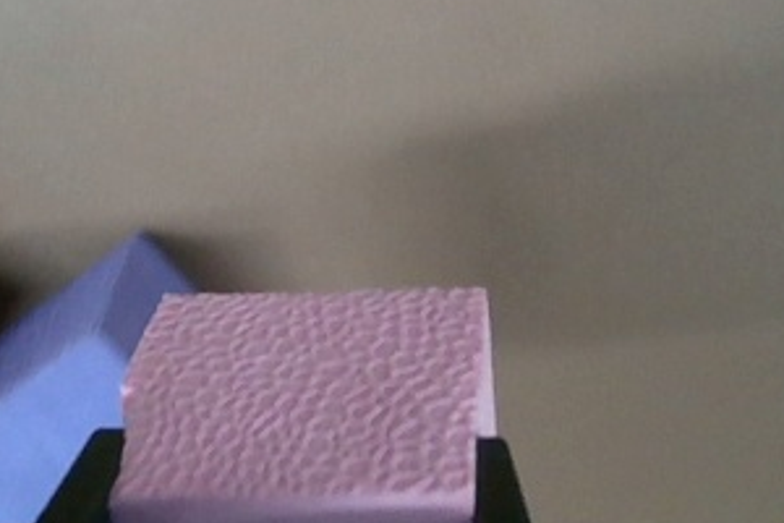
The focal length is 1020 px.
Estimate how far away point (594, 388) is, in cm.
31.1
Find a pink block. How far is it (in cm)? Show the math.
Position in the image: (291, 503)
Edge pixels: (113, 521), (469, 521)
Apparent span = 469 - 113 = 356 px
True span ≈ 4.8 cm
Depth = focal length × true span / apparent span = 1020 × 4.8 / 356 = 13.8 cm
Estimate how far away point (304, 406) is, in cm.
15.0
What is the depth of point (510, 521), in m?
0.132
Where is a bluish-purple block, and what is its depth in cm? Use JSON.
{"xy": [43, 388], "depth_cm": 24.1}
